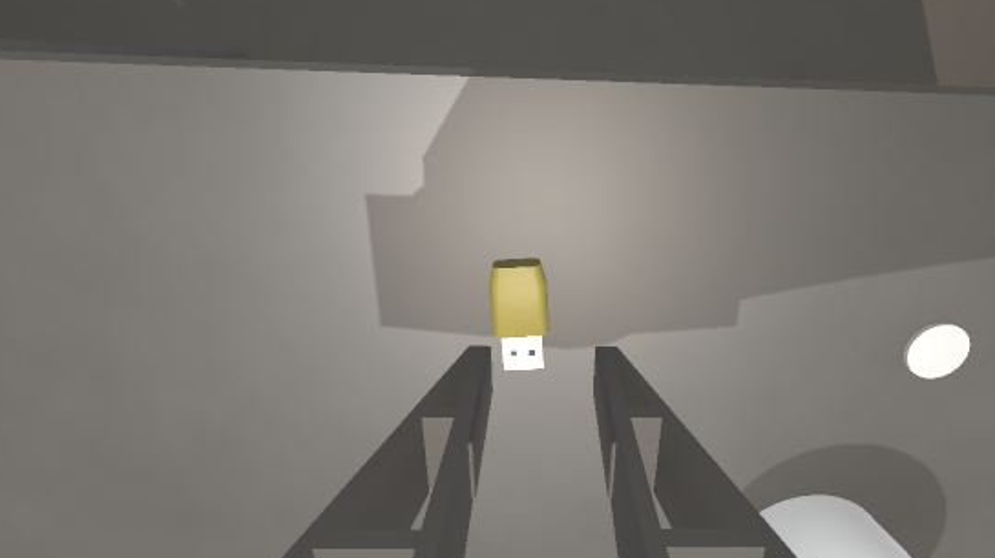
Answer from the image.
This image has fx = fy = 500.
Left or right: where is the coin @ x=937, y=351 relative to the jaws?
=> right
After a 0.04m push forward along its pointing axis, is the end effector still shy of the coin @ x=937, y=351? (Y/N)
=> N
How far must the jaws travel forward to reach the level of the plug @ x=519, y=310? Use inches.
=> 0.6in
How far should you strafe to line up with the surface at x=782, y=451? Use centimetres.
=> 8.1cm right
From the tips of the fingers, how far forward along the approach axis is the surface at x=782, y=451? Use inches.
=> 0.9in
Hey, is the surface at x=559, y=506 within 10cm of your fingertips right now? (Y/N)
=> Y
